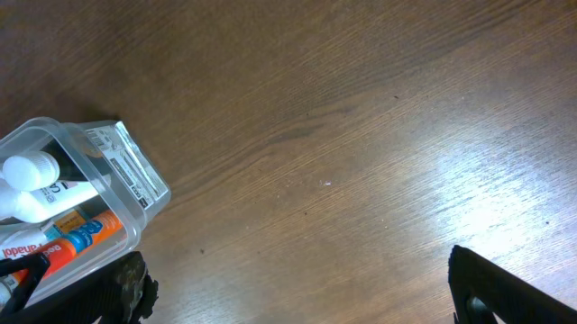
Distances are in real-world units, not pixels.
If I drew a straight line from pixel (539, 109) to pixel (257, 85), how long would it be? Somewhere around 28.8 centimetres.
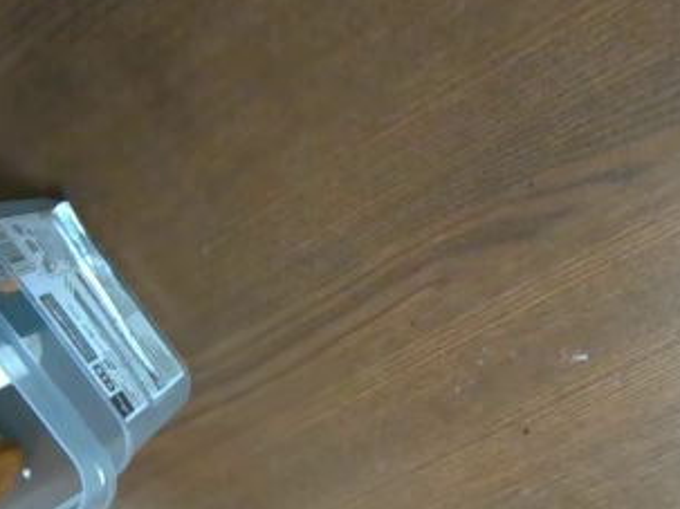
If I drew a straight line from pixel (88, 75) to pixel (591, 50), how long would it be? Somewhere around 21.6 centimetres.
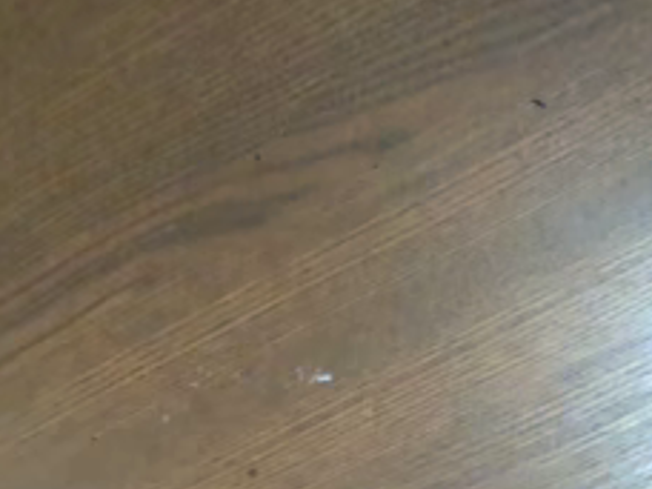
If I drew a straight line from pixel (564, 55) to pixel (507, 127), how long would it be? Somewhere around 2.8 centimetres.
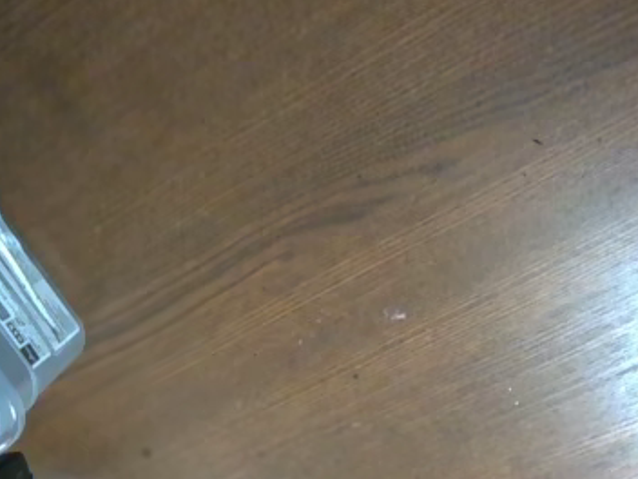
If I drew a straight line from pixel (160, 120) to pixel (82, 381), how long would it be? Somewhere around 16.5 centimetres.
